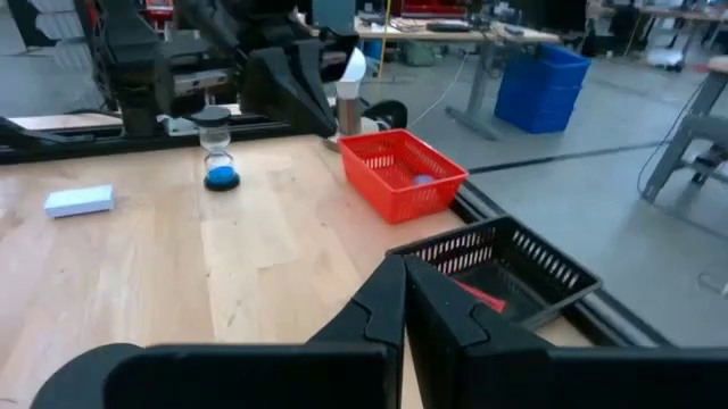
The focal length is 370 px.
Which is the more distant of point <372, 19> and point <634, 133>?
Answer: That would be point <634, 133>.
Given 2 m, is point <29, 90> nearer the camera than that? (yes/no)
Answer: No.
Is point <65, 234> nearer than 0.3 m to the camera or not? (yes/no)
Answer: No.
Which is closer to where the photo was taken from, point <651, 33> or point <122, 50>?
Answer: point <122, 50>
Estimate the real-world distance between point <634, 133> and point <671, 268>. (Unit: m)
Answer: Roughly 1.91 m in a straight line.
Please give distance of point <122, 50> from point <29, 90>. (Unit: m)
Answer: Roughly 2.96 m in a straight line.
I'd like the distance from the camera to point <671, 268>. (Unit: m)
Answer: Looks like 1.68 m.
